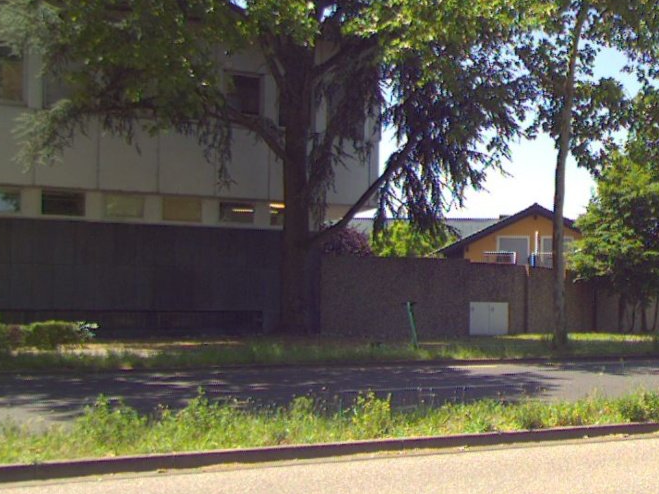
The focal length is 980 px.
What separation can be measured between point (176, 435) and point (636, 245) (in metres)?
27.0

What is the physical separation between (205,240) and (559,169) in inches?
457

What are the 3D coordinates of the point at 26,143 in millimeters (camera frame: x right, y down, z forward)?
(-6783, -2260, 24276)

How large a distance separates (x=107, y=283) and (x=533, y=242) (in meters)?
39.2

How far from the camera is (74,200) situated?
1095 inches

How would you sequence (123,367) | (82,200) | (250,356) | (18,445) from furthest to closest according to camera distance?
(82,200), (250,356), (123,367), (18,445)

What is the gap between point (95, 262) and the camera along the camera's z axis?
2746 cm

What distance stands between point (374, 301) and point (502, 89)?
11190 millimetres

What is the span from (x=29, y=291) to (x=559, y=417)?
19934 millimetres

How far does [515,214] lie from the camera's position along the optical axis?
64485 millimetres

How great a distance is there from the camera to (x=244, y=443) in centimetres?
842

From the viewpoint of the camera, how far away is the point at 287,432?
9.00 meters

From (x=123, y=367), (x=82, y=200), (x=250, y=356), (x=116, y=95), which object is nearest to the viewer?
(x=123, y=367)

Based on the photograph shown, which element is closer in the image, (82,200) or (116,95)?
(116,95)

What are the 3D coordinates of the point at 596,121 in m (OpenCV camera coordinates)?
(5.90, -2.70, 21.29)

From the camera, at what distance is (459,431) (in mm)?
9101

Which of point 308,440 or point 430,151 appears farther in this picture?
point 430,151

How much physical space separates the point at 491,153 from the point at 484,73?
4.04m

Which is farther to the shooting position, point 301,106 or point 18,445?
point 301,106

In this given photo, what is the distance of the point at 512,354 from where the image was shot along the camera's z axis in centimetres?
1906

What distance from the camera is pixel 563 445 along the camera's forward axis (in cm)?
859

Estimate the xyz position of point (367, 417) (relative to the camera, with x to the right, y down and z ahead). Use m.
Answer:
(0.37, 1.54, 9.28)

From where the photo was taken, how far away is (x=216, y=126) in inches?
1105
